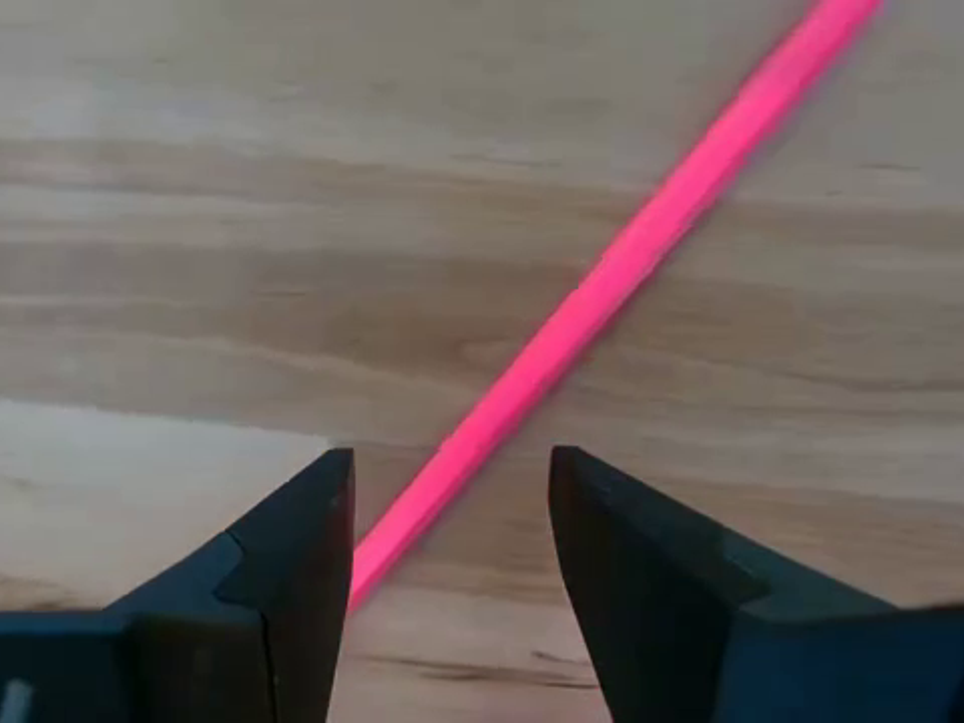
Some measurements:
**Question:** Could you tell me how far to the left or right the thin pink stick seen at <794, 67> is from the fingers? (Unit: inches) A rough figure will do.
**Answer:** right by 2

